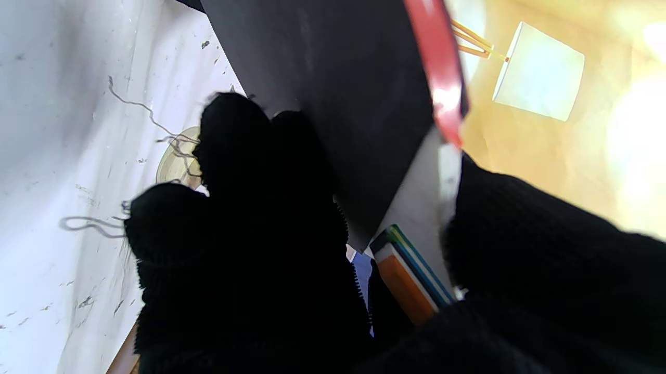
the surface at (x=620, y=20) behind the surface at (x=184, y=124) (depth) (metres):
0.362
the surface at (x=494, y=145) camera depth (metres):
0.584
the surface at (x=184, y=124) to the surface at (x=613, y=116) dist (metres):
0.827
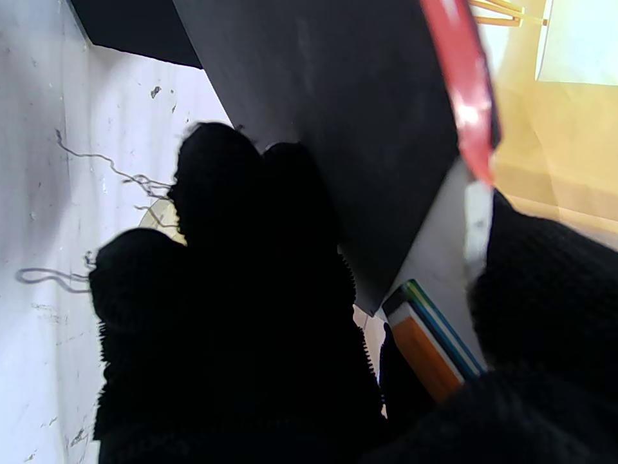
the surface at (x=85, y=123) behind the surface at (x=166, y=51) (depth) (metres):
0.030
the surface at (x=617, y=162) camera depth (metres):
0.504
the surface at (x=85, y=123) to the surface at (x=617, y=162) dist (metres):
0.673
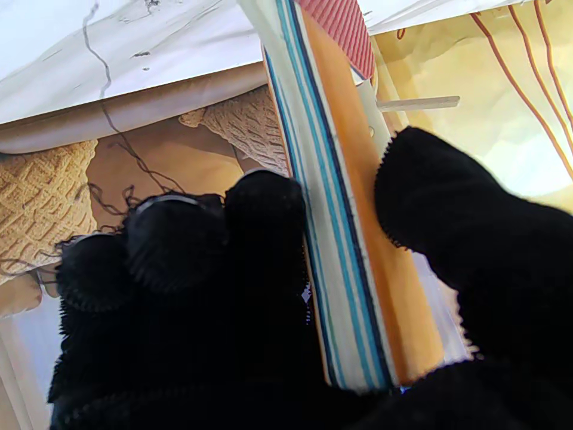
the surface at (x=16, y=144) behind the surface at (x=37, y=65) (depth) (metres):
0.176
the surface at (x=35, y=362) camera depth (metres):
0.432
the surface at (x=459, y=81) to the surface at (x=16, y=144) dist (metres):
0.753
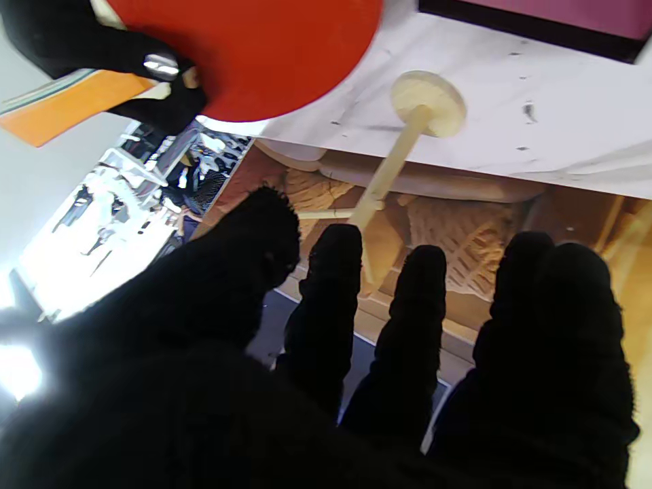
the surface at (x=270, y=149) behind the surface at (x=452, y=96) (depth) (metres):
0.578
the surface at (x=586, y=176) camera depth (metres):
0.371
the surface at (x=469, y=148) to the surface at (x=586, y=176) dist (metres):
0.130
